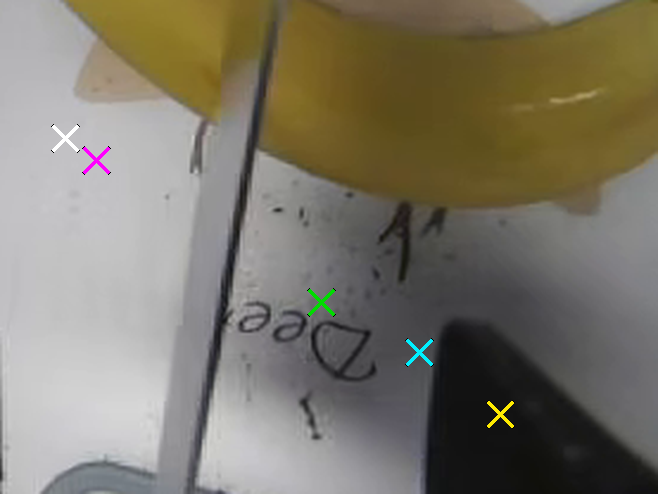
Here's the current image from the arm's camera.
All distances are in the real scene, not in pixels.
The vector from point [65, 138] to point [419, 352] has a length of 11 cm.
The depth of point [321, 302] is 30 cm.
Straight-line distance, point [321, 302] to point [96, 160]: 7 cm.
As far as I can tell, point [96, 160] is 30 cm from the camera.
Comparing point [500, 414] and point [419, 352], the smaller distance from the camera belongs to point [500, 414].
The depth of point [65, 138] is 30 cm.
